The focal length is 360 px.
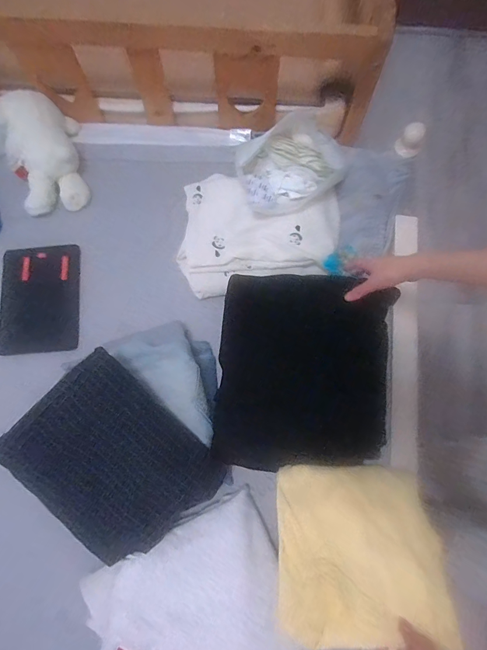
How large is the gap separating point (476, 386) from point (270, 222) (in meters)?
1.00

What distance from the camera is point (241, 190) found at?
2.552 ft

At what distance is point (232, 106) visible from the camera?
0.84 metres

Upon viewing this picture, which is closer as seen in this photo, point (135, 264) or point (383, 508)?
point (383, 508)

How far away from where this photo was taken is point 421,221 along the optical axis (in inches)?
63.18

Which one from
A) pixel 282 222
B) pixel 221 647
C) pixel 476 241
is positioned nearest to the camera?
pixel 221 647

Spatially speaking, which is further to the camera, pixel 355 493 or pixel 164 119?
pixel 164 119

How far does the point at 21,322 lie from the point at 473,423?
4.562 ft

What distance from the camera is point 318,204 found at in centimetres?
78.0

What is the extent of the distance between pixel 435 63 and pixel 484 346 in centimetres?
107.7

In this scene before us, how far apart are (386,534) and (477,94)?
1634mm

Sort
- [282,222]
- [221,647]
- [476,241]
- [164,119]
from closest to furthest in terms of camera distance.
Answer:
[221,647]
[282,222]
[164,119]
[476,241]

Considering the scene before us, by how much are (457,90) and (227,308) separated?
1448mm

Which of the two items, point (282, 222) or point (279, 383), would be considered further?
point (282, 222)

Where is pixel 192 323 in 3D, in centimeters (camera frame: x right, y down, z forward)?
(-11.0, -0.3, 76.4)

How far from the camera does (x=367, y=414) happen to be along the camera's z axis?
66.1 centimetres

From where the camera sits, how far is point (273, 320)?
677 mm

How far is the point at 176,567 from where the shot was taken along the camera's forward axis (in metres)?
0.58

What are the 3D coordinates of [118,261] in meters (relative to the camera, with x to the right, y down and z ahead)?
(-0.289, -0.146, 0.817)

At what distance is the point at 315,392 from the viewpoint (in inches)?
26.69

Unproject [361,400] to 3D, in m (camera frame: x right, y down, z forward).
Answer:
(0.221, 0.141, 0.667)

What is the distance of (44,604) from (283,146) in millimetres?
1168

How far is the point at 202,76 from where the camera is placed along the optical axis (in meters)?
0.81
